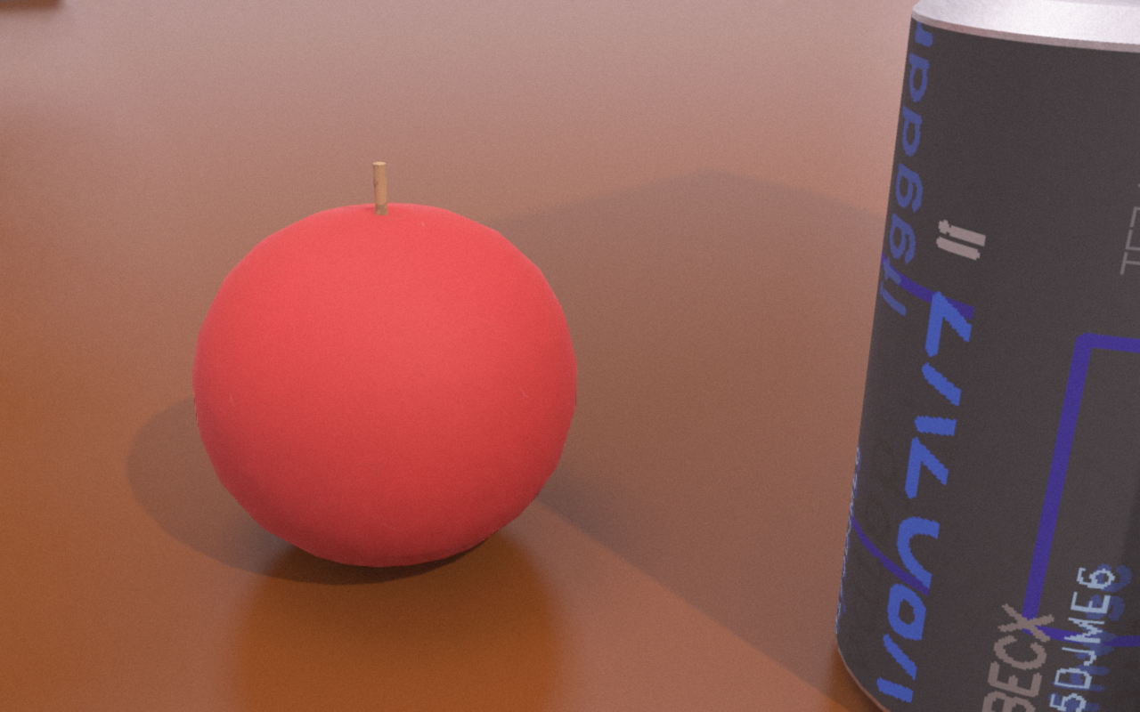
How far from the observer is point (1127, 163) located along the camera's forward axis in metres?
0.148

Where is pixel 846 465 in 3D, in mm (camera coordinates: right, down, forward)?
(70, 27, 292)

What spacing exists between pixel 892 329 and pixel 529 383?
0.230ft

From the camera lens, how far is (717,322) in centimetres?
38.4

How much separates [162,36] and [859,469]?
0.961m

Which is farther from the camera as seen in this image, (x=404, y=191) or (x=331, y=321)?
(x=404, y=191)

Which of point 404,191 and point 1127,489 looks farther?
point 404,191

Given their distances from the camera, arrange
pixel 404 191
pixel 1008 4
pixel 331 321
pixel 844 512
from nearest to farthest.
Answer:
pixel 1008 4 < pixel 331 321 < pixel 844 512 < pixel 404 191

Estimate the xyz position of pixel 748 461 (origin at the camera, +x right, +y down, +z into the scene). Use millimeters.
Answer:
(45, 27, 293)

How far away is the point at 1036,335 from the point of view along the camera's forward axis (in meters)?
0.161

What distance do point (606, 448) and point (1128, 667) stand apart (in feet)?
0.479

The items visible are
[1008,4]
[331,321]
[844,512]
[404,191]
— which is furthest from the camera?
[404,191]

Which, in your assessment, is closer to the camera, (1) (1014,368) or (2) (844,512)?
(1) (1014,368)

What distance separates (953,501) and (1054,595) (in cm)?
2.0

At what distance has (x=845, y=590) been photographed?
210mm

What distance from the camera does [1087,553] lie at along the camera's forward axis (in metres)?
0.169

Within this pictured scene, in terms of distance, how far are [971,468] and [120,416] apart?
22.7cm

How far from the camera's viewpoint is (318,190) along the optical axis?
535mm

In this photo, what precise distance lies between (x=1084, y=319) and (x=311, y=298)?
0.129 m

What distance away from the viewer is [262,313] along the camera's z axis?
21.3 centimetres

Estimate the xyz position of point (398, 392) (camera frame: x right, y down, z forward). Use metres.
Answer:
(-0.031, 0.006, 0.206)

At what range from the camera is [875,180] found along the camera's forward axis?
57.0 centimetres

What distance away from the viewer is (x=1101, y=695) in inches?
6.99
